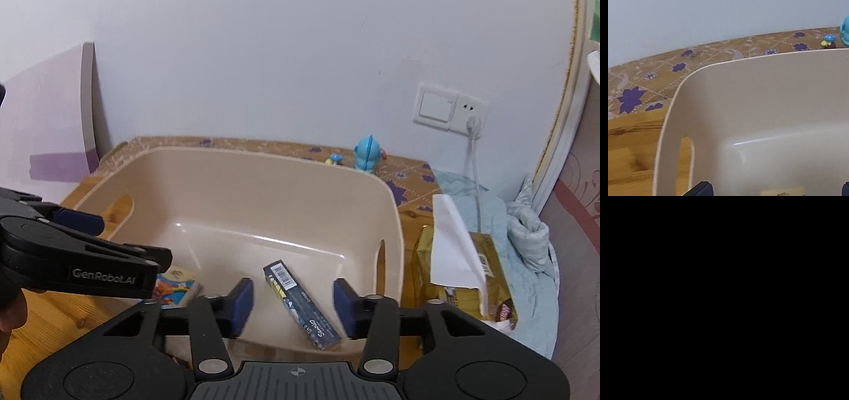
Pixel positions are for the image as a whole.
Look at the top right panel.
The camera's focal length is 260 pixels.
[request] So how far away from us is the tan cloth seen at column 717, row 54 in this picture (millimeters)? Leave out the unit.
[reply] 523
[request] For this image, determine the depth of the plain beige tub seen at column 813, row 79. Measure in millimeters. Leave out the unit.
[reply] 273
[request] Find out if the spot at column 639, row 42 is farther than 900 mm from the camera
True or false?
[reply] false
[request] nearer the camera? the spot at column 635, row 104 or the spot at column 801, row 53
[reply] spot at column 801, row 53
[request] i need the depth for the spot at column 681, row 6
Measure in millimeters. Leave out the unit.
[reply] 516
